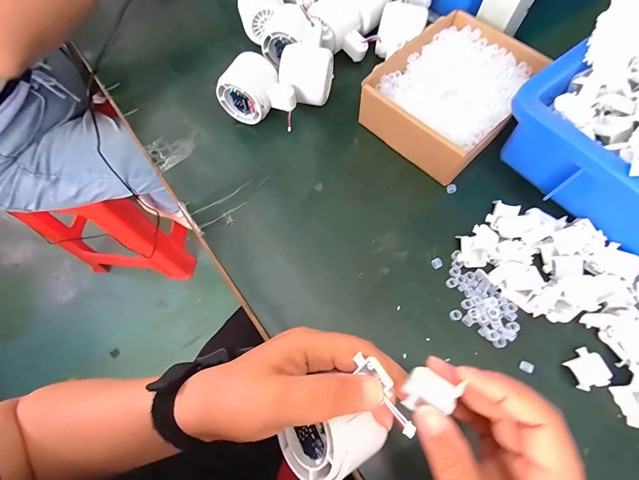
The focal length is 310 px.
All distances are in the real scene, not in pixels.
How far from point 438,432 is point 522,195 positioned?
259 millimetres

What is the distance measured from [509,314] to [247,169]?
0.30 metres

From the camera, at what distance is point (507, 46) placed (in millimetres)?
346

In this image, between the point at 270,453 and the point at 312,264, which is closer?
the point at 312,264

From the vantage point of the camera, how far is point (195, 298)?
1.03m

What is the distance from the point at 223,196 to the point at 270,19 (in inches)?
9.50

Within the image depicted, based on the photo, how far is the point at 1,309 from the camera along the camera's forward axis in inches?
43.10

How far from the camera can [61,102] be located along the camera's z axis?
1.829 feet

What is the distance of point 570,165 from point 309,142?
25.0cm

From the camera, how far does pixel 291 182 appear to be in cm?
34.1

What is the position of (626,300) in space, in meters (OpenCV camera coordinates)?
(0.264, 0.052, 0.269)

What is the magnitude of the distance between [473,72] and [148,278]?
1.09m

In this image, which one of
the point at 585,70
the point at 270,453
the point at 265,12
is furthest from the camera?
the point at 270,453

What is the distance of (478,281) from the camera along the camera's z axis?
291 millimetres

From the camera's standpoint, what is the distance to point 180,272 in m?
1.04

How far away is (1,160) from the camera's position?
0.51m

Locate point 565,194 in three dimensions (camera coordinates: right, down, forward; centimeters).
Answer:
(22.9, -4.3, 29.1)

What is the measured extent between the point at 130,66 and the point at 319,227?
1.108ft

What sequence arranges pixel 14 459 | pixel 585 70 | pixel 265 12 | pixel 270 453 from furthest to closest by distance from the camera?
pixel 270 453 → pixel 265 12 → pixel 585 70 → pixel 14 459

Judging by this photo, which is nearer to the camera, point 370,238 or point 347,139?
point 370,238

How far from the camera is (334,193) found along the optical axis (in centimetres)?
33.6

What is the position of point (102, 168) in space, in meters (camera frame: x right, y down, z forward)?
(-0.389, -0.129, 0.560)

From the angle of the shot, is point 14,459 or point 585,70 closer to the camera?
point 14,459
